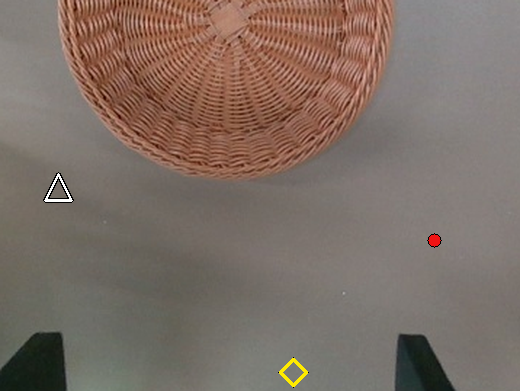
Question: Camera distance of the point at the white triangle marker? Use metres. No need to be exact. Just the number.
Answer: 0.61

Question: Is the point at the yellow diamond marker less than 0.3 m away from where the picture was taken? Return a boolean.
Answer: False

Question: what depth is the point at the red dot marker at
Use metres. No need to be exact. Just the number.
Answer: 0.60

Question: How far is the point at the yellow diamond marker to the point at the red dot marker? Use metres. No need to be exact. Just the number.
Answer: 0.23

